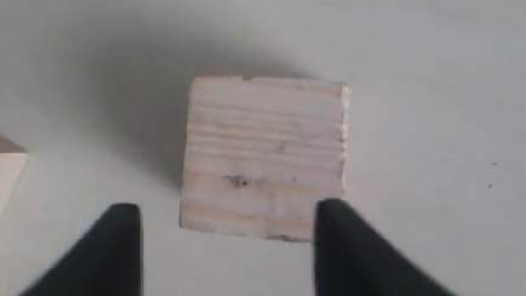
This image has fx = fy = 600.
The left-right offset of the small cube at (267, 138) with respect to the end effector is 1.3 centimeters to the right.
